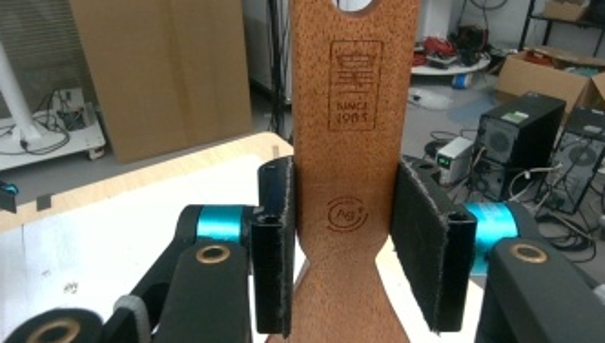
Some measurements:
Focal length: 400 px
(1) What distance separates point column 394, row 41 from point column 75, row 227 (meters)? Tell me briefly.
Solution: Roughly 0.62 m.
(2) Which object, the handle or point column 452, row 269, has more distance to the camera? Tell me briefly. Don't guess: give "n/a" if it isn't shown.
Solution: That's the handle.
